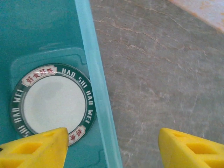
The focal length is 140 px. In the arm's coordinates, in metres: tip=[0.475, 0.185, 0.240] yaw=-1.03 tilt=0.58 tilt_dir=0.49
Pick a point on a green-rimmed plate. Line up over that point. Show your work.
Green-rimmed plate: pixel (52, 99)
Spot straight below the gripper: (112, 125)
Gap right in the image ≈ -0.125 m
Gap up in the image ≈ 0.024 m
Image right, in the arm's axes = (cos(yaw), sin(yaw)) = (cos(-1.03), sin(-1.03)) = (0.515, -0.857)
Image up, in the arm's axes = (-sin(yaw), cos(yaw)) = (0.857, 0.515)
Move = gap right × image right + gap up × image up = -0.125 × (0.515, -0.857) + 0.024 × (0.857, 0.515) = (-0.044, 0.119) m
Goal = tip + move = (0.475, 0.185) + (-0.044, 0.119) = (0.431, 0.304) m
Distance to move = √((-0.044)² + 0.119²) = 0.127 m
Lined up already (within 0.02 m)? 0.127 ≥ 0.02, so no
